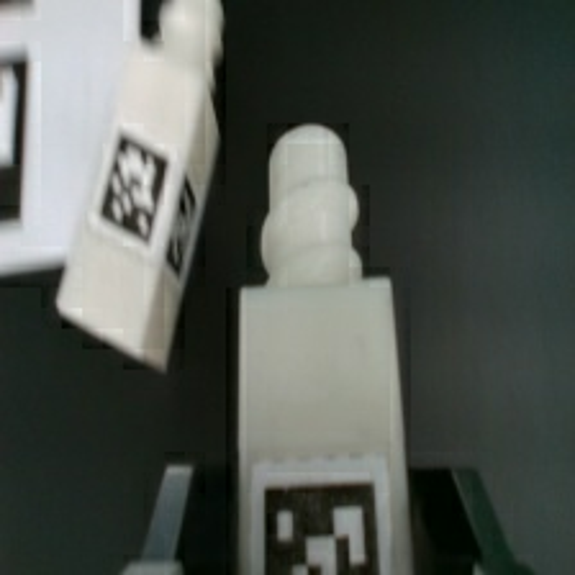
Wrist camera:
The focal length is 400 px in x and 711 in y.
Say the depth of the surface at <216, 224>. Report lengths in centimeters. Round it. roughly 17 cm
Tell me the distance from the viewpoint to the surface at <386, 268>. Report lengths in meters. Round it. roughly 0.17 m
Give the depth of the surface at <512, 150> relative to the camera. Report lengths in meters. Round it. roughly 0.18 m
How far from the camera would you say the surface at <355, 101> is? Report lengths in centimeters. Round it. roughly 18 cm
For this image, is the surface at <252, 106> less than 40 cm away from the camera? yes
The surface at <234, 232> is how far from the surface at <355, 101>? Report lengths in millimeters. roughly 64 mm
